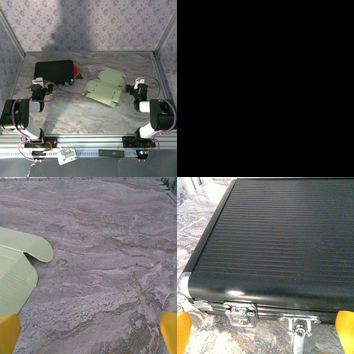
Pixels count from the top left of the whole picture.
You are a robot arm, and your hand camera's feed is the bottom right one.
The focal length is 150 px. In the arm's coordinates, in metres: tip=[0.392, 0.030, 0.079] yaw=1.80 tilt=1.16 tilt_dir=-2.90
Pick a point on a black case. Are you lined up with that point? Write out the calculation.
Black case: pixel (288, 243)
Going straight down, the gripper lands at: (264, 343)
Offset right in the picture ≈ 0.023 m
Offset up in the picture ≈ 0.064 m
Picture right, in the arm's axes = (cos(yaw), sin(yaw)) = (cos(1.80), sin(1.80)) = (-0.227, 0.974)
Picture up, in the arm's axes = (-sin(yaw), cos(yaw)) = (-0.974, -0.227)
Move = offset right × picture right + offset up × picture up = 0.023 × (-0.227, 0.974) + 0.064 × (-0.974, -0.227) = (-0.068, 0.008) m
Target = tip + move = (0.392, 0.030) + (-0.068, 0.008) = (0.324, 0.038) m
Length of the move = √((-0.068)² + 0.008²) = 0.068 m
Lined up (within 0.02 m)? 0.068 ≥ 0.02, so no
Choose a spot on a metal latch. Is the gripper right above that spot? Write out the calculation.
Metal latch: pixel (240, 314)
Going straight down, the gripper lands at: (264, 343)
Offset right in the picture ≈ -0.018 m
Offset up in the picture ≈ 0.010 m
Picture right, in the arm's axes = (cos(yaw), sin(yaw)) = (cos(1.80), sin(1.80)) = (-0.227, 0.974)
Picture up, in the arm's axes = (-sin(yaw), cos(yaw)) = (-0.974, -0.227)
Move = offset right × picture right + offset up × picture up = -0.018 × (-0.227, 0.974) + 0.010 × (-0.974, -0.227) = (-0.006, -0.020) m
Target = tip + move = (0.392, 0.030) + (-0.006, -0.020) = (0.386, 0.010) m
Length of the move = √((-0.006)² + (-0.020)²) = 0.021 m
Lined up (within 0.02 m)? 0.021 ≥ 0.02, so no
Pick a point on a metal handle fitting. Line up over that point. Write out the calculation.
Metal handle fitting: pixel (298, 330)
Going straight down, the gripper lands at: (264, 343)
Offset right in the picture ≈ 0.028 m
Offset up in the picture ≈ 0.002 m
Picture right, in the arm's axes = (cos(yaw), sin(yaw)) = (cos(1.80), sin(1.80)) = (-0.227, 0.974)
Picture up, in the arm's axes = (-sin(yaw), cos(yaw)) = (-0.974, -0.227)
Move = offset right × picture right + offset up × picture up = 0.028 × (-0.227, 0.974) + 0.002 × (-0.974, -0.227) = (-0.008, 0.027) m
Target = tip + move = (0.392, 0.030) + (-0.008, 0.027) = (0.384, 0.057) m
Length of the move = √((-0.008)² + 0.027²) = 0.028 m
Lined up before the move (within 0.02 m)? 0.028 ≥ 0.02, so no
